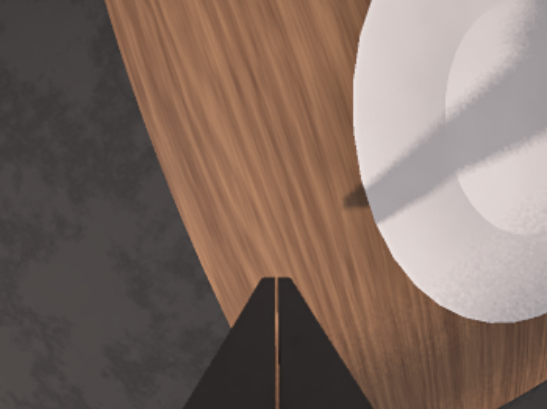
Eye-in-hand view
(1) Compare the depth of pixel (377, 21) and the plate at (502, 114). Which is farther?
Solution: plate at (502, 114)
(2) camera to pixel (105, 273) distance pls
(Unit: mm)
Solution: 157
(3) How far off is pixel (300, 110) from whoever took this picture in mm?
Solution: 143
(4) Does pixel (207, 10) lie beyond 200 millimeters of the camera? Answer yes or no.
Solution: No.
